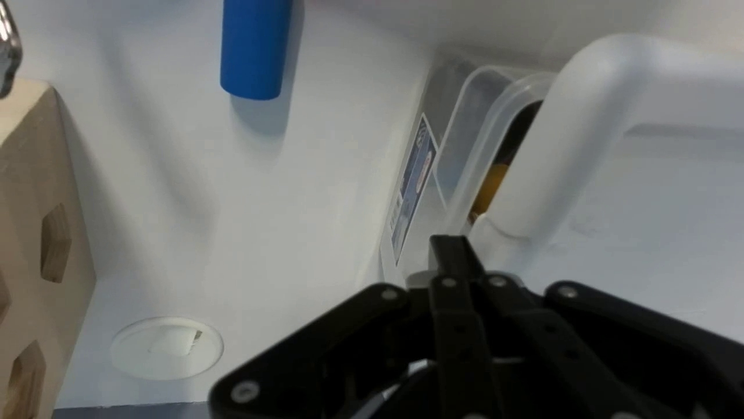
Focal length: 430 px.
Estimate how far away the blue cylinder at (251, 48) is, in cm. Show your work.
Real span ≈ 3.0 cm
Edge pixels: (222, 47), (286, 50)
Span in the image = sqrt((286 - 222)^2 + (50 - 47)^2) = 64 px
Distance = focal length * real span / span in the image = 430 * 3.0 / 64 = 20.2 cm
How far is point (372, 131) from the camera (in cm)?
26.9
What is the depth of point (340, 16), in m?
0.222
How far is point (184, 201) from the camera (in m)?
0.270
